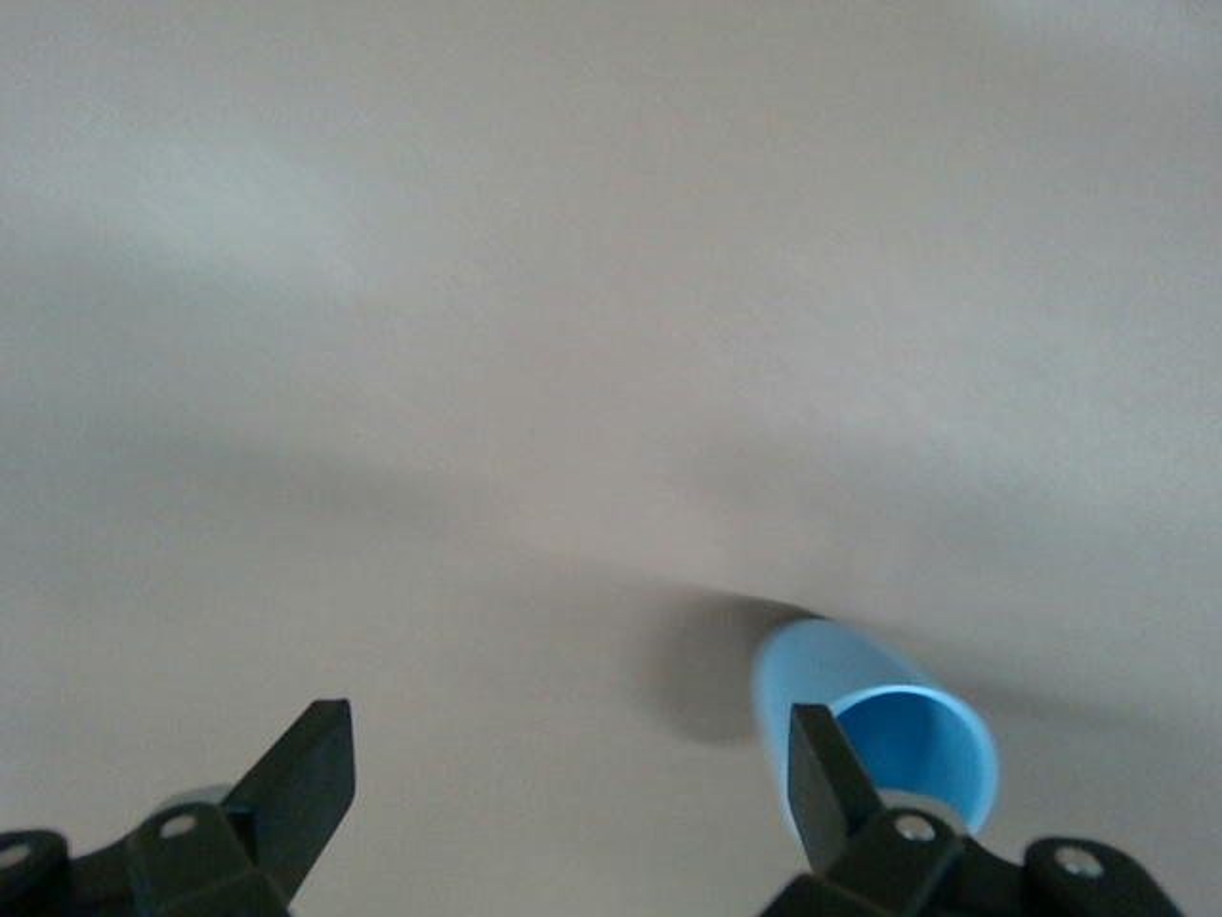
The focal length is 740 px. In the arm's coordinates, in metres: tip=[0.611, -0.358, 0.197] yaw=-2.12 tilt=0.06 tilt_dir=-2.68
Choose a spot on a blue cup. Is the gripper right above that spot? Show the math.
Blue cup: pixel (923, 744)
Spot straight below the gripper: (575, 551)
Error right in the image ≈ 0.135 m
Error up in the image ≈ -0.064 m
Image right, in the arm's axes = (cos(yaw), sin(yaw)) = (cos(-2.12), sin(-2.12)) = (-0.522, -0.853)
Image up, in the arm's axes = (-sin(yaw), cos(yaw)) = (0.853, -0.522)
Move = error right × image right + error up × image up = 0.135 × (-0.522, -0.853) + (-0.064) × (0.853, -0.522) = (-0.125, -0.082) m
New position = tip + move = (0.611, -0.358) + (-0.125, -0.082) = (0.486, -0.440) m
Length of the move = √((-0.125)² + (-0.082)²) = 0.149 m
Lined up (within 0.02 m)? 0.149 ≥ 0.02, so no
